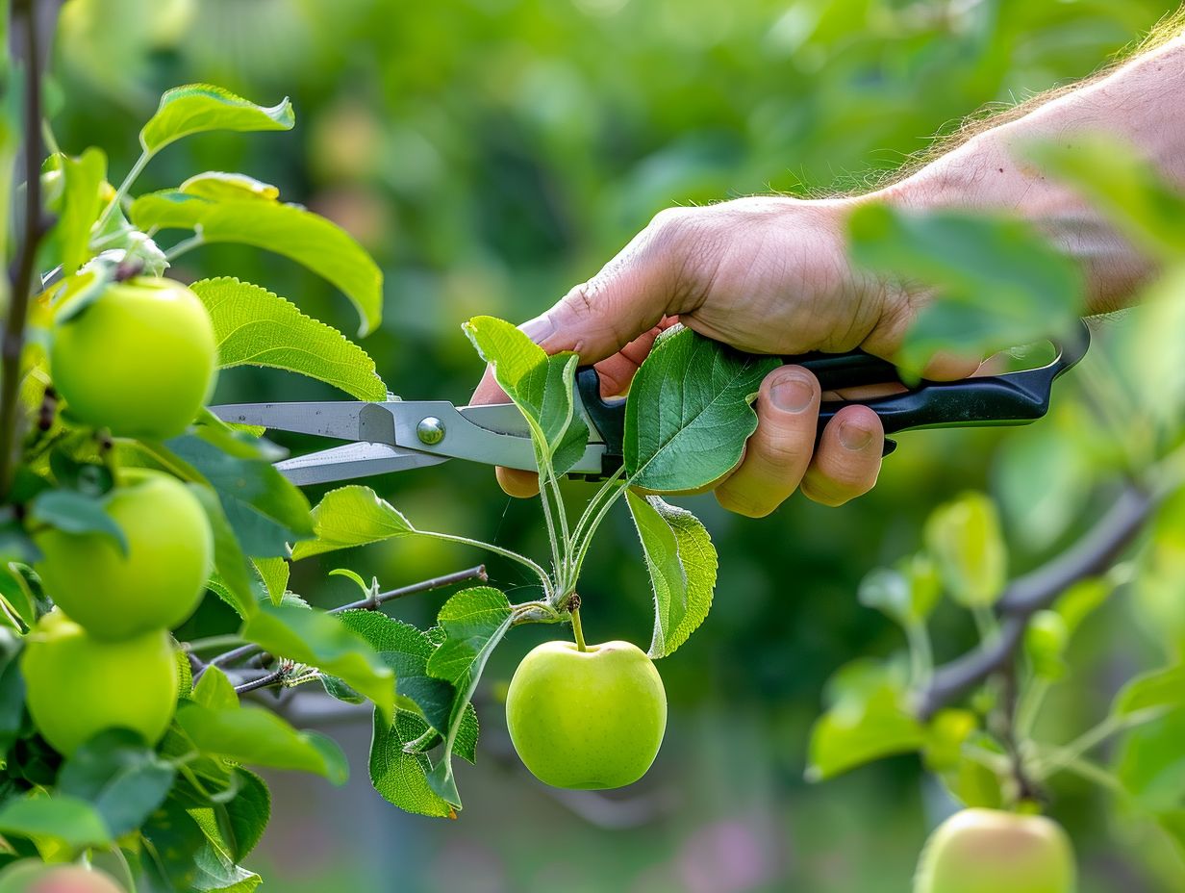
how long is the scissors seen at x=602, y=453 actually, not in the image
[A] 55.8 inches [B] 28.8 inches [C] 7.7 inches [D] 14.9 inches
D
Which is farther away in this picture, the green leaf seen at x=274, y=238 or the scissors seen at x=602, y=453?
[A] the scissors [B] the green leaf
A
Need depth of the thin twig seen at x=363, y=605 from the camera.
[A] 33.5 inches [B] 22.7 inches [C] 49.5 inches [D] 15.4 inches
A
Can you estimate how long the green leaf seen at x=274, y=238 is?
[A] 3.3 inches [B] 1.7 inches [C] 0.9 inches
A
